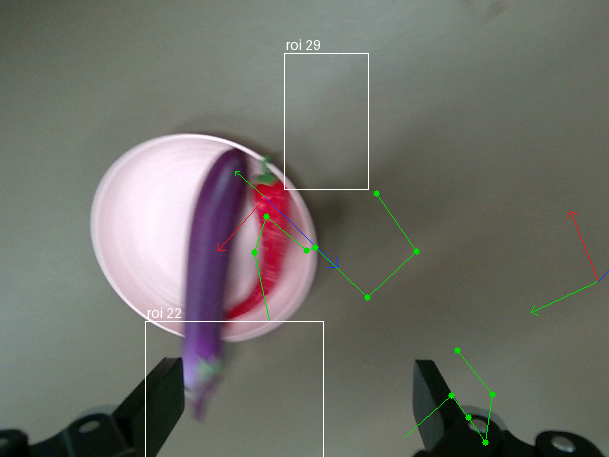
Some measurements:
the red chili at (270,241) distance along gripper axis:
183 millimetres
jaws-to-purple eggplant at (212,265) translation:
Left: 86 millimetres / up: 8 millimetres / forward: 170 millimetres
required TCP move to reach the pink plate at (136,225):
Left: 167 millimetres / up: 39 millimetres / forward: 203 millimetres
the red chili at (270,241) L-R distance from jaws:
Left: 38 millimetres
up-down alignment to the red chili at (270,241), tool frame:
Up: 28 millimetres
